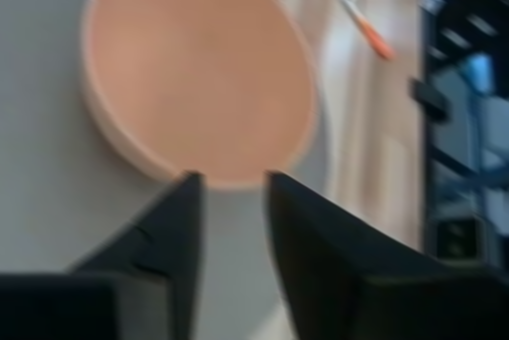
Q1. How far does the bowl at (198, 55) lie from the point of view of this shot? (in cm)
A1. roughly 29.5 centimeters

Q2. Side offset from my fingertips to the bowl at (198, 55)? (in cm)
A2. left: 1.3 centimeters

